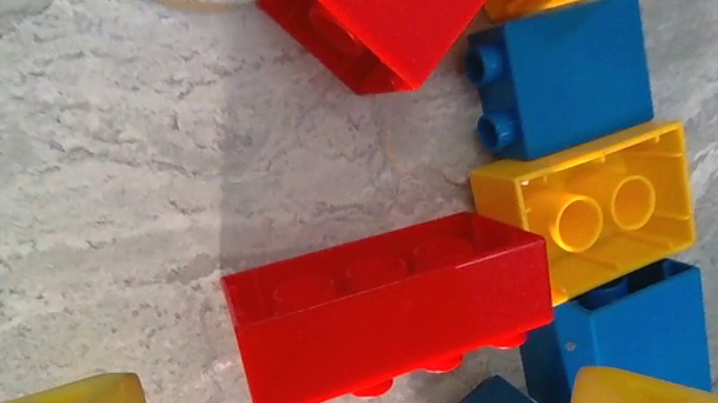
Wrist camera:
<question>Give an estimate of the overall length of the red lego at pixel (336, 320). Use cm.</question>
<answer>6.2</answer>
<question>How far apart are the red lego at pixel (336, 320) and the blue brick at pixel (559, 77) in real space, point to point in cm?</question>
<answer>7.6</answer>
